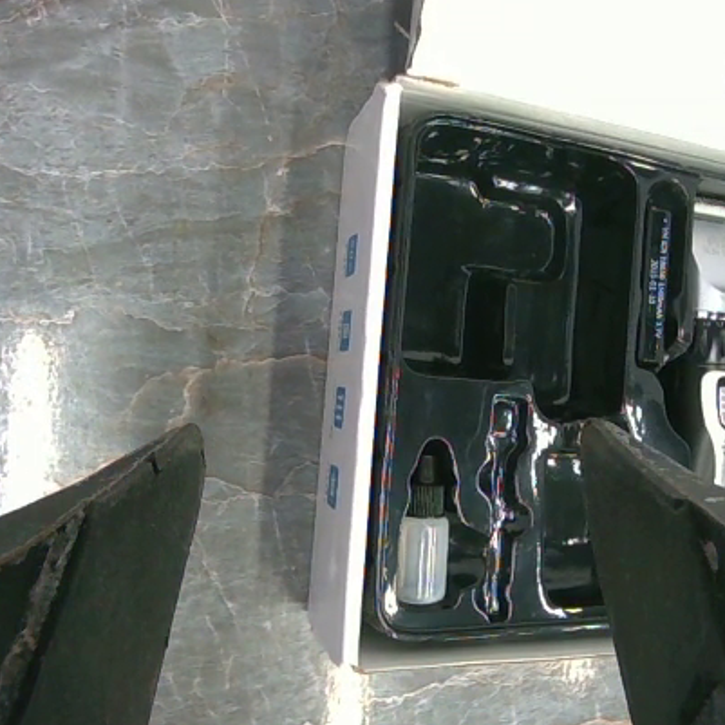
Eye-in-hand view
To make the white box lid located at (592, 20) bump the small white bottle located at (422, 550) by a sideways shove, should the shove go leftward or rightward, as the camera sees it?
leftward
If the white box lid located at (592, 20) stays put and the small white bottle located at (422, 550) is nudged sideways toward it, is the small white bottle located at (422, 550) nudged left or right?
right
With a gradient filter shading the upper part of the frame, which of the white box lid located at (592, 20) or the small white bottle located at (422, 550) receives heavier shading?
the white box lid
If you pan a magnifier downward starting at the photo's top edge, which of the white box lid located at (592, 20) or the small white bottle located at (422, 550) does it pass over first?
the white box lid
